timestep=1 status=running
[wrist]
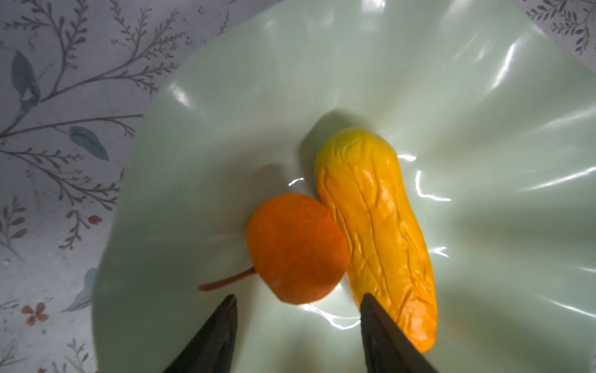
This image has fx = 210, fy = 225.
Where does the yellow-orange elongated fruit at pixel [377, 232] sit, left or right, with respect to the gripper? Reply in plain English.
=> Right, that's it.
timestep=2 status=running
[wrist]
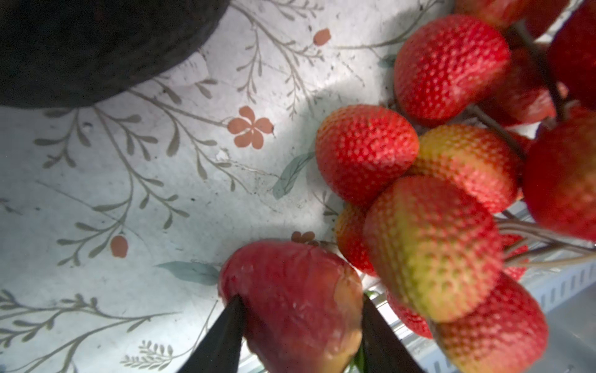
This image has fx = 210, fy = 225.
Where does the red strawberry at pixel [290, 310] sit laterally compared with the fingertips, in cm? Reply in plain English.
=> For the red strawberry at pixel [290, 310]: 0.2 cm to the left.
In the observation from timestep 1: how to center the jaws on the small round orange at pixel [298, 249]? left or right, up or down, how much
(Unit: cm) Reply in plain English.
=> The move is 0.1 cm to the right and 2.5 cm up.
